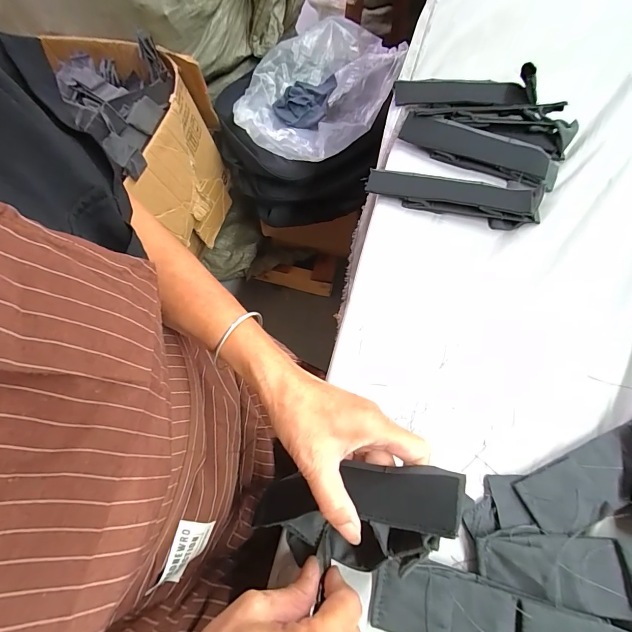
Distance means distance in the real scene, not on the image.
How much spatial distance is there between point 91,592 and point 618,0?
861 mm

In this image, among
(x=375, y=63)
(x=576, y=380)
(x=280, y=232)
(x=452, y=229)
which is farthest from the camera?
(x=280, y=232)

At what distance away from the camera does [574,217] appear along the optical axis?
395 millimetres

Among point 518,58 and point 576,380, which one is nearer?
point 576,380

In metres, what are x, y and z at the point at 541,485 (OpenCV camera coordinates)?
(0.179, 0.135, 0.274)

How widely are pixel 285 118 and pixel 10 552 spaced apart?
0.958m

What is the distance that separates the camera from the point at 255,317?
282mm

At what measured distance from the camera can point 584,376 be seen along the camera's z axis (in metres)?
0.317

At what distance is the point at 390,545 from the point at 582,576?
148 millimetres

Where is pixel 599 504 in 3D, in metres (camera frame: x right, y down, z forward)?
(0.217, 0.144, 0.264)

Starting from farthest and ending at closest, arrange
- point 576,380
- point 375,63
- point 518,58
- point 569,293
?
1. point 375,63
2. point 518,58
3. point 569,293
4. point 576,380

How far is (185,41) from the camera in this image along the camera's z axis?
0.866 meters

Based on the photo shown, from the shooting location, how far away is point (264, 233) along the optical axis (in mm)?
1100

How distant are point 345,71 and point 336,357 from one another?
0.829 metres

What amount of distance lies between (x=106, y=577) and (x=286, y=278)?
3.418 ft

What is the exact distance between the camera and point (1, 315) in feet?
0.445

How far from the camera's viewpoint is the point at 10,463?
14.1cm

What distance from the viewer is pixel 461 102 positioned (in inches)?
17.95

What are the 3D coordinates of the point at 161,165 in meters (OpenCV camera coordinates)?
(-0.319, -0.310, 0.710)

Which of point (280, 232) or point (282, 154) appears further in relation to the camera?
point (280, 232)

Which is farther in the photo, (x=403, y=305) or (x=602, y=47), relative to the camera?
(x=602, y=47)

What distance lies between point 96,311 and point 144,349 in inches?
1.39

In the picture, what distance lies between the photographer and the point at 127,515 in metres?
0.183
